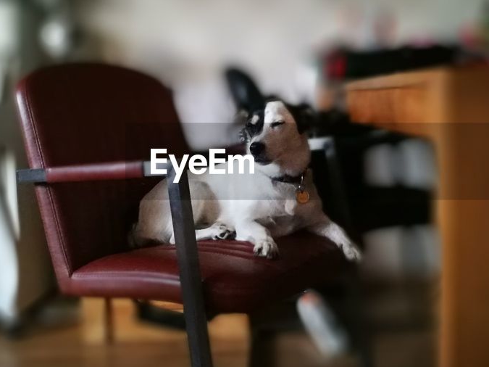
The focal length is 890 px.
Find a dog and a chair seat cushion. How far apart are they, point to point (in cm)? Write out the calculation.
Dog: at (253, 191), depth ≈ 153.3 cm
Chair seat cushion: at (218, 271), depth ≈ 150.0 cm
Offset in the image plane ≈ 14.5 cm
Depth offset = 153.3 - 150.0 = 3.3 cm
Total distance = √(offset in the image plane² + depth offset²) = √(14.5² + 3.3²) = 14.9 cm
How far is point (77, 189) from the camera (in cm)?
161.7
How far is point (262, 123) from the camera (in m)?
1.552
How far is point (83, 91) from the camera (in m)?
1.735
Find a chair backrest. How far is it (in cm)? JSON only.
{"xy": [88, 138], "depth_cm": 169.1}
